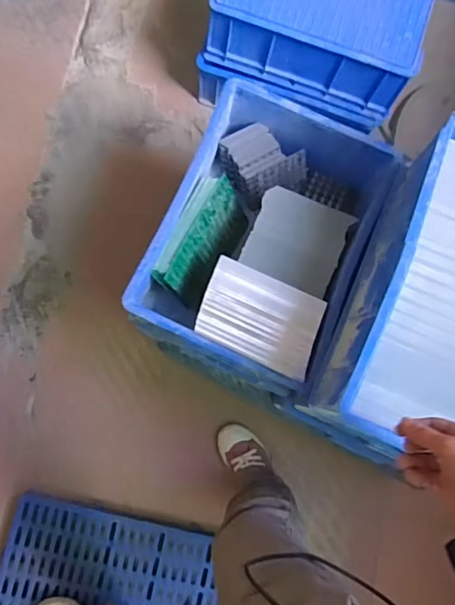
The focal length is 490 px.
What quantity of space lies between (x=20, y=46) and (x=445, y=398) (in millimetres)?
1363

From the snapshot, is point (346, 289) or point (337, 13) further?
point (337, 13)

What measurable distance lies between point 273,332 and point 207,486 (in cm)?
60.2

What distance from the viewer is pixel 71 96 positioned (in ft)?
4.32

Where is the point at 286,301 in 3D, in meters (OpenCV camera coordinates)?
(0.095, -0.001, 0.817)

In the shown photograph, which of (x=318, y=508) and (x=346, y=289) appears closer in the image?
(x=346, y=289)

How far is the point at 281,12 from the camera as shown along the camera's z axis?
1030 millimetres

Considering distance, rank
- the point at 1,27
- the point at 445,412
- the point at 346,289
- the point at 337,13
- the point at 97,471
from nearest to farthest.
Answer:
the point at 445,412
the point at 346,289
the point at 337,13
the point at 97,471
the point at 1,27

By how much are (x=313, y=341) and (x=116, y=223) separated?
0.68m

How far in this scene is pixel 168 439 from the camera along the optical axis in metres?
1.25

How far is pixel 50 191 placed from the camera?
1.26 meters

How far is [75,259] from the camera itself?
1254 mm

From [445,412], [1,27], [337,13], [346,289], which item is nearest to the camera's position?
[445,412]

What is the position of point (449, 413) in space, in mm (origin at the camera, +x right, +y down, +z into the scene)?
(295, 148, 678)

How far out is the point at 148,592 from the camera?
3.695ft

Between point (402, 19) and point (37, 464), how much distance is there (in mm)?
1270

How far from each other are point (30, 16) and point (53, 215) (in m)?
0.58

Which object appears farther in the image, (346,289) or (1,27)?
(1,27)

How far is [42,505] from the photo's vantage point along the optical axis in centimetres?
112.8

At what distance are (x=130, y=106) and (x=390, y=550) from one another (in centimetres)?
132.9

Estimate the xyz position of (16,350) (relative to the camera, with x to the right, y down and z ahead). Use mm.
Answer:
(-524, 119, 1199)

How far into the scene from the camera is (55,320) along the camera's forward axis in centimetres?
122.0

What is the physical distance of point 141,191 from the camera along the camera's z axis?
1.27m
